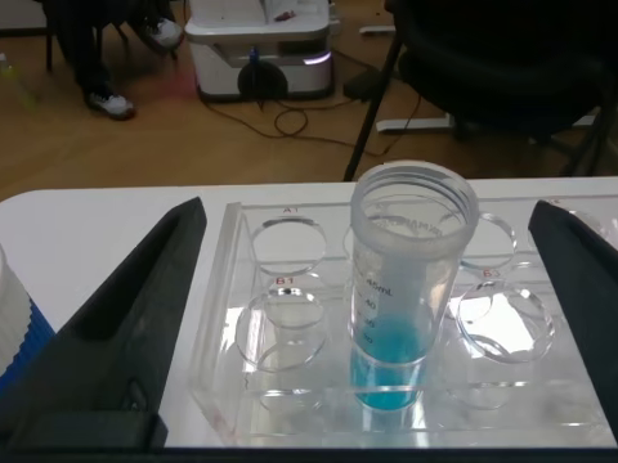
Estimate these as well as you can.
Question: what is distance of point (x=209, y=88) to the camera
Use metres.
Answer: Approx. 1.745 m

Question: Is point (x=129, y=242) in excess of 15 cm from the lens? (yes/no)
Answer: Yes

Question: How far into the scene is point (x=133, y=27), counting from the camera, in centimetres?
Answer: Approx. 171.7 cm

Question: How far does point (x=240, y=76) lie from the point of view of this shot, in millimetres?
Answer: Approx. 1687 mm

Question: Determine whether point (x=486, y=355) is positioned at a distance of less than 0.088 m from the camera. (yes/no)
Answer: No

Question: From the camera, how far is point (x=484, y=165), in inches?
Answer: Approx. 55.5 in

